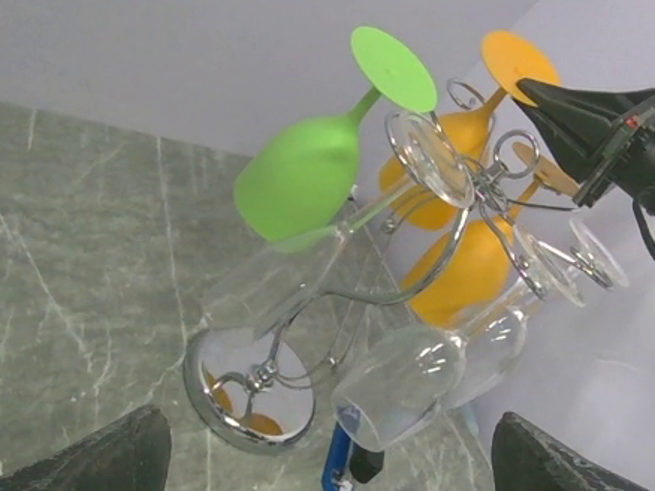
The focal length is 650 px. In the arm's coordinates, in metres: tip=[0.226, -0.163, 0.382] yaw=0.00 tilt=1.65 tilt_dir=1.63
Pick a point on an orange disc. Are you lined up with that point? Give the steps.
Orange disc: at (513, 59)
Spot straight below the gripper: below the image
Error right in the image ≈ 0.151 m
Error up in the image ≈ 0.419 m
Image right, in the arm's axes = (cos(yaw), sin(yaw)) = (cos(0.00), sin(0.00)) = (1.000, 0.000)
Image up, in the arm's axes = (-sin(yaw), cos(yaw)) = (0.000, 1.000)
Move = error right × image right + error up × image up = 0.151 × (1.000, 0.000) + 0.419 × (0.000, 1.000) = (0.151, 0.419) m
New position = tip + move = (0.226, -0.163) + (0.151, 0.419) = (0.377, 0.256) m
Length of the move = √(0.151² + 0.419²) = 0.445 m
Lined up (within 0.02 m)? 0.445 ≥ 0.02, so no
